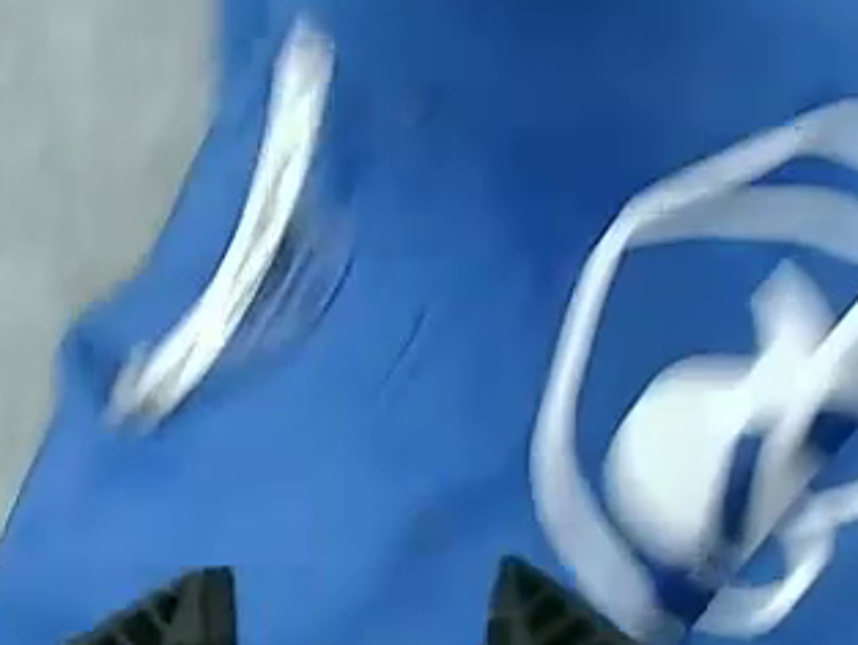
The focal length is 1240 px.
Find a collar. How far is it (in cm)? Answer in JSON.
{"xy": [245, 242], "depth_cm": 22.3}
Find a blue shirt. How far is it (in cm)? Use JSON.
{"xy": [368, 391], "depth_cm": 22.5}
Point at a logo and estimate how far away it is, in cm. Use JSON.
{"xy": [779, 391], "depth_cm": 21.4}
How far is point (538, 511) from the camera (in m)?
0.222
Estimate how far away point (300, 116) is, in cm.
21.8
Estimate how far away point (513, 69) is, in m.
0.216
